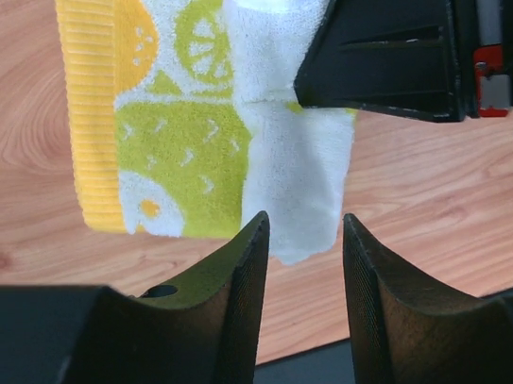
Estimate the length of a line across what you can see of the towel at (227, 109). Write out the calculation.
Real size ~ 12.9 cm
Edge pixels: (67, 94), (351, 121)
Size in the image = sqrt((351 - 67)**2 + (121 - 94)**2) = 285 px
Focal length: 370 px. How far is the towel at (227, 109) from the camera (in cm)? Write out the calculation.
Distance = focal length * real size / size in the image = 370 * 12.9 / 285 = 16.7 cm
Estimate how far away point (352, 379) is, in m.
0.227
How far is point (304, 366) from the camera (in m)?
0.225
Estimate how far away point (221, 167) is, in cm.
18.0
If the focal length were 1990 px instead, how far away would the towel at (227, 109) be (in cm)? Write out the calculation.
Distance = focal length * real size / size in the image = 1990 * 12.9 / 285 = 90.1 cm
